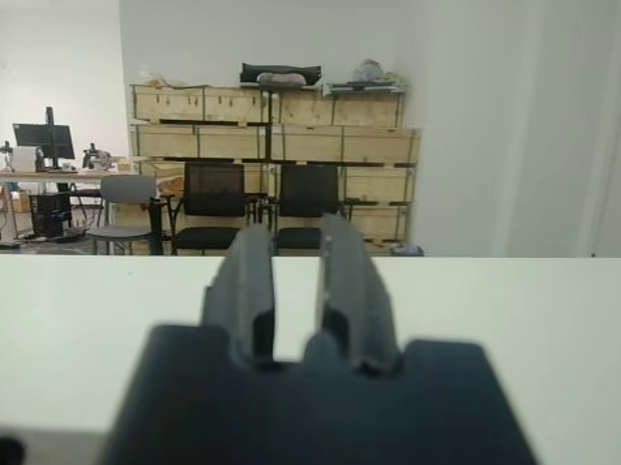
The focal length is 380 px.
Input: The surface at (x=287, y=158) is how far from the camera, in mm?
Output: 2771 millimeters
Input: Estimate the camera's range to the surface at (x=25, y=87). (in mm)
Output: 3991 millimeters
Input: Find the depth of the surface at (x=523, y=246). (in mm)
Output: 2585 millimeters
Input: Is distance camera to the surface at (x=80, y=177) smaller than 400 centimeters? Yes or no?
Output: Yes
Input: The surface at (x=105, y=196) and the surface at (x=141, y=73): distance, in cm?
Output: 92.1 centimeters
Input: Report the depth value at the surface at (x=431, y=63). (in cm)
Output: 245.8 centimeters
